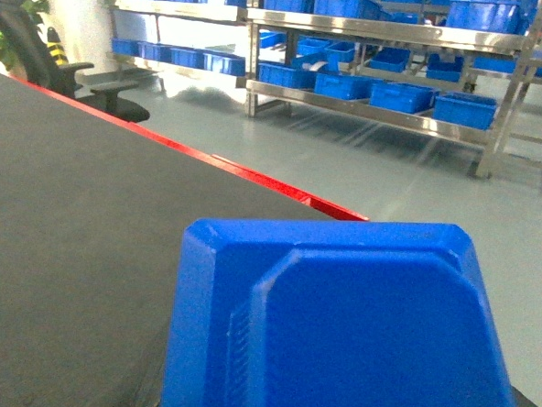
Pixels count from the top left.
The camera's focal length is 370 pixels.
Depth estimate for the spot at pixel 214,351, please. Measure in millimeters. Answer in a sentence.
The depth is 66 mm.

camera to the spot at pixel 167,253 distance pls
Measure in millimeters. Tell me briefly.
Maybe 444 mm.

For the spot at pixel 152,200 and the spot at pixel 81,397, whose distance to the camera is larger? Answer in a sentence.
The farther one is the spot at pixel 152,200.

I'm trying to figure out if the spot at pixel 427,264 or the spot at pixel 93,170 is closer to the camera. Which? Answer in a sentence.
The spot at pixel 427,264 sits closer.

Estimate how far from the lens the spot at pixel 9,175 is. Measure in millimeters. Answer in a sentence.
The camera is 595 mm from the spot at pixel 9,175.

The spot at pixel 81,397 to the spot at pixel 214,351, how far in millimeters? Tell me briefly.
Approximately 283 mm.

